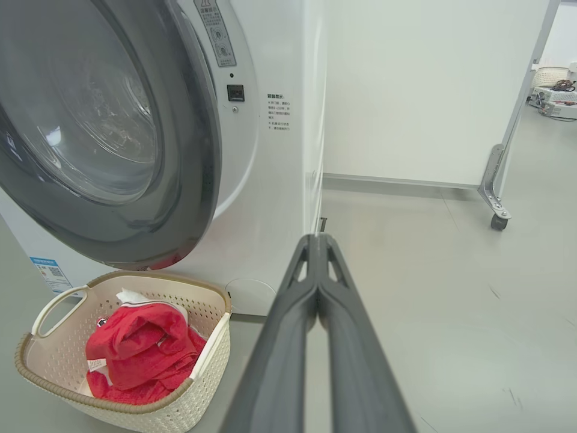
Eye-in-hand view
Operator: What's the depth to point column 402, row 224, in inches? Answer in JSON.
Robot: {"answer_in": 37.7}
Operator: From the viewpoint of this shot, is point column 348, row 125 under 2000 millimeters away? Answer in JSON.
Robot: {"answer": true}
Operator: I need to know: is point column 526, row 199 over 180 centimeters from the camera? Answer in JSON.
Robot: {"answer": false}
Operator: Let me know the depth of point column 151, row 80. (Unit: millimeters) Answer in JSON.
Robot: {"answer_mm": 306}
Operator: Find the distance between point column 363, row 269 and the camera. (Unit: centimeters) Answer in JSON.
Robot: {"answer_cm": 77.9}
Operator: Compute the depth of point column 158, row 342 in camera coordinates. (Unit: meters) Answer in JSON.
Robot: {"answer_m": 0.484}
